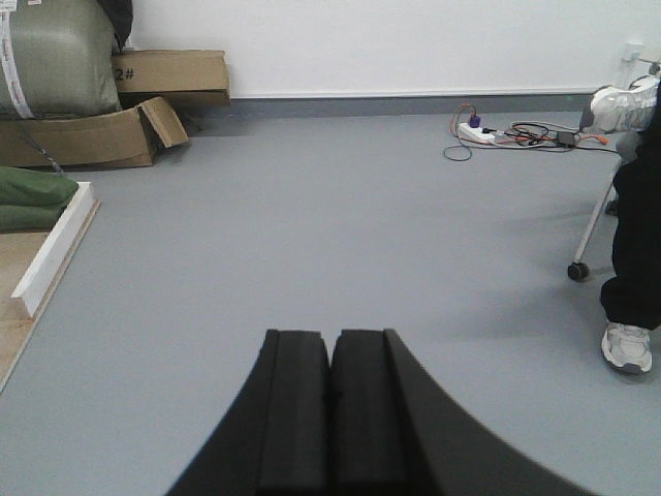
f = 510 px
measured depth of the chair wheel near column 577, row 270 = 63.3 in
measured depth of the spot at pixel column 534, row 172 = 89.4 in
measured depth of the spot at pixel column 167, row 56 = 92.9 in
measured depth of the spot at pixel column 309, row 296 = 60.6 in
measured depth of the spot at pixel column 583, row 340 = 55.4 in
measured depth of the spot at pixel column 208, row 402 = 47.7 in
